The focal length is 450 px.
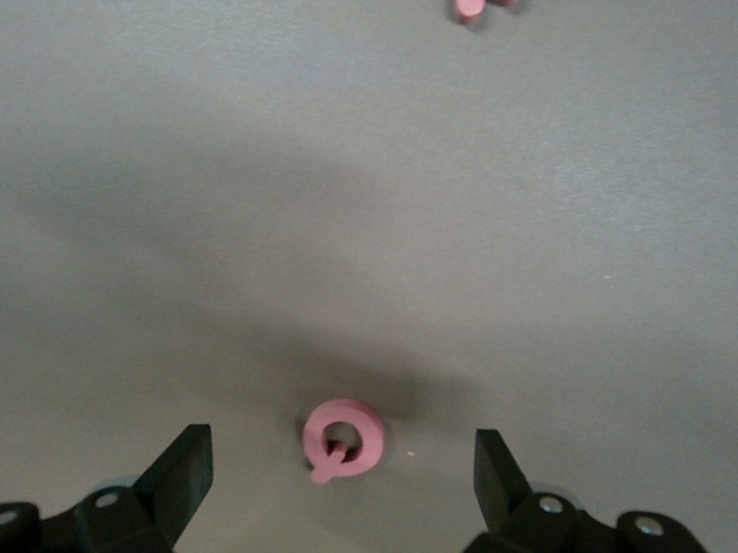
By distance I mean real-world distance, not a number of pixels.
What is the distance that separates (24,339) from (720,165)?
0.276 m

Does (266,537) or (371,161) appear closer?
(371,161)

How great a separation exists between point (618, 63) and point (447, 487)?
172 millimetres

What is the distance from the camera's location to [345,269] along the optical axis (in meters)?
0.170

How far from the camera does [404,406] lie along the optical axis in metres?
0.180

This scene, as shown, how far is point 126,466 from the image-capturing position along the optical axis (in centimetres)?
19.7

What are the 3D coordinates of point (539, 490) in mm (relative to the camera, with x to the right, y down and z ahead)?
(69, 87, 184)

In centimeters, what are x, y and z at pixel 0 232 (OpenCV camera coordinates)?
(-14.9, -2.0, 17.7)

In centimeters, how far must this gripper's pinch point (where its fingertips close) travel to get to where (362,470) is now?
2.0

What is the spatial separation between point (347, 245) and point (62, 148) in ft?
0.376

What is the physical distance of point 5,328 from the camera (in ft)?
0.611

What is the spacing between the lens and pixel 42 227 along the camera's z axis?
0.176 m

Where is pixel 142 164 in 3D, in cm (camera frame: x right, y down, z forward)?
(-8.7, -4.4, 16.7)

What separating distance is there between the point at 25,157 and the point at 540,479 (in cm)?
24.0

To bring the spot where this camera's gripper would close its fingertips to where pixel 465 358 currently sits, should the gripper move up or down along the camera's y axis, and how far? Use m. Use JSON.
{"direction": "up", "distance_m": 0.032}

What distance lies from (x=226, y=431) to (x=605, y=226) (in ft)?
0.560

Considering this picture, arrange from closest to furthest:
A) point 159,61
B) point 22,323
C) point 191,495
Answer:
1. point 191,495
2. point 159,61
3. point 22,323

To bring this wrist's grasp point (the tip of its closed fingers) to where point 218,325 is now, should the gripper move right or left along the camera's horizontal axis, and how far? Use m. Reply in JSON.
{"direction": "left", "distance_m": 0.051}

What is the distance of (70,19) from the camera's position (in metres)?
0.158

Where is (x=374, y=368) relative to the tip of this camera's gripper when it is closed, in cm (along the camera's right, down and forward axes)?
(1.1, -2.8, 1.4)

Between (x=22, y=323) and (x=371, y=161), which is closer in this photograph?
(x=371, y=161)

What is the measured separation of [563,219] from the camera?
0.526 ft

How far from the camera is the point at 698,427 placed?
0.173m

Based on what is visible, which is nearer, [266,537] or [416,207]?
[416,207]

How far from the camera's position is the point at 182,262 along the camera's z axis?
17.4cm

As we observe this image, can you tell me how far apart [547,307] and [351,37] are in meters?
0.120

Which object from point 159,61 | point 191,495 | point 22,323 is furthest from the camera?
point 22,323
